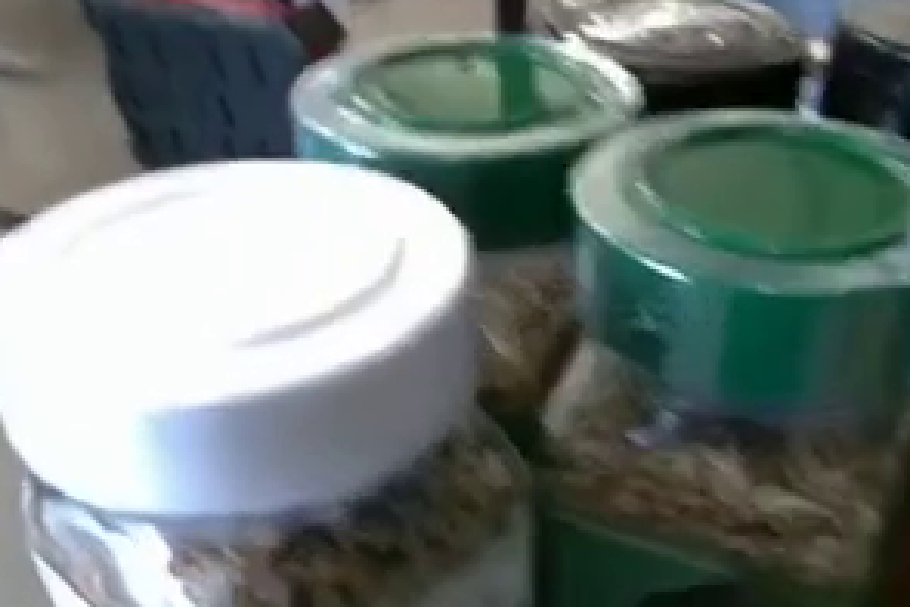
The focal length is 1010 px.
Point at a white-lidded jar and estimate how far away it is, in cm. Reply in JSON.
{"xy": [221, 336], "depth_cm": 7.9}
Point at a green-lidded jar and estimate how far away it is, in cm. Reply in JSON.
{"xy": [784, 236], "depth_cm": 9.3}
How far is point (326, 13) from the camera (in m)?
2.03
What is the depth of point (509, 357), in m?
0.12
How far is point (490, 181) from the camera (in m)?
0.11
